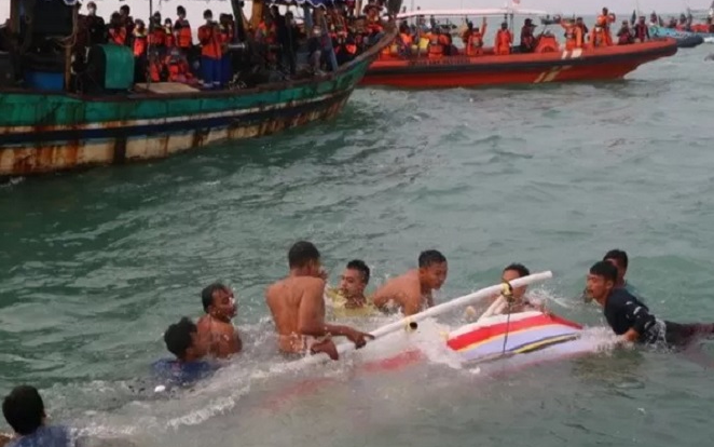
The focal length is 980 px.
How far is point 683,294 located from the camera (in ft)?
32.6

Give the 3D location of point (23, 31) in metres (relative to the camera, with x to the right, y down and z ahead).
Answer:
(-5.02, -2.88, 14.82)

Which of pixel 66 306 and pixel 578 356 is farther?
pixel 66 306

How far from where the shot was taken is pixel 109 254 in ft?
35.6

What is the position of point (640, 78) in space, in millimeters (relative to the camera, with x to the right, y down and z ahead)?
(9431, -4833, 32545)

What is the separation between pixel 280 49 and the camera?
19.9 meters

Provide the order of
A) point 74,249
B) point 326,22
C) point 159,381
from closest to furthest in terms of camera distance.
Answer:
point 159,381, point 74,249, point 326,22

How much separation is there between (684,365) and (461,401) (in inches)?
79.8

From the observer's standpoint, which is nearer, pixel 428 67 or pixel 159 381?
pixel 159 381

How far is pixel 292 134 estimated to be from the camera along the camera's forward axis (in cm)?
1859

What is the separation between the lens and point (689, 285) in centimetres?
1021

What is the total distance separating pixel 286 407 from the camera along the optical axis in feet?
21.7

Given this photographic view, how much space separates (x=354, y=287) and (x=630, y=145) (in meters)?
12.5

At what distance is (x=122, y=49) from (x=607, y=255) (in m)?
8.84

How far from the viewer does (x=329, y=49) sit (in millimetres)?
19940

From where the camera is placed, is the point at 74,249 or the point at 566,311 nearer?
the point at 566,311

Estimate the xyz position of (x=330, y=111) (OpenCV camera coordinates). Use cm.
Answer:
(-55, -231, 2030)

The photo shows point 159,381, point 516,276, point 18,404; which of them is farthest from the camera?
point 516,276

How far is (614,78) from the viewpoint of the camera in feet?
101

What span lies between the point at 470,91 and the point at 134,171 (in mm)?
15160

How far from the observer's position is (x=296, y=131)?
18843 millimetres

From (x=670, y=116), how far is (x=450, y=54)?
302 inches

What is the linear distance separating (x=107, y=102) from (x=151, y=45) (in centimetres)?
263
